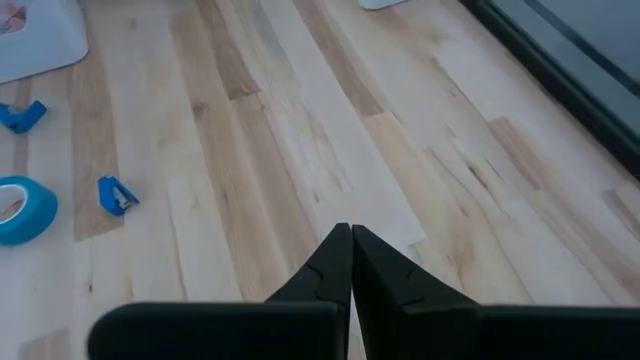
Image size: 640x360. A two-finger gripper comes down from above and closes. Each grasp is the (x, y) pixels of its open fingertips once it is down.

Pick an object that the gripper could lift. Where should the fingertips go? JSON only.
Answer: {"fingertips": [[95, 214], [136, 181]]}

